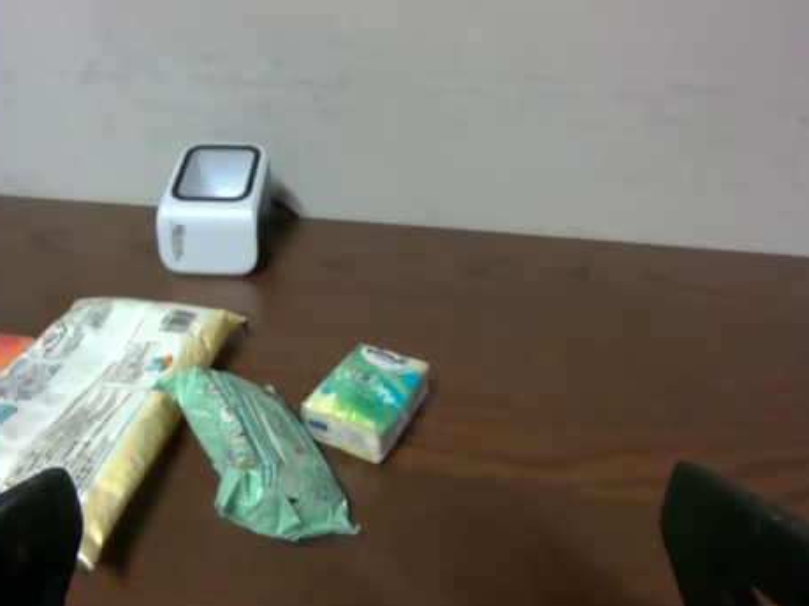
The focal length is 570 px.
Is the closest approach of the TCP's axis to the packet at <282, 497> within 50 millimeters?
no

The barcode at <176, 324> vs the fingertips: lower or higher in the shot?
higher

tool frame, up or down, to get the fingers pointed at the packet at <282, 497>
down

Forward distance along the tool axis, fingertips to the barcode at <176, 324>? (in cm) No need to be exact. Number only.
26

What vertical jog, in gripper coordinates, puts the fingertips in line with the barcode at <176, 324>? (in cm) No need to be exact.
down: 9

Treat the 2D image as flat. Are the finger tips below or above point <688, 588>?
above

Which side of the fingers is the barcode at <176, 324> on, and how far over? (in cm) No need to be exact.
left: 12

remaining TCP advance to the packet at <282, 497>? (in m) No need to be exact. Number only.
0.13

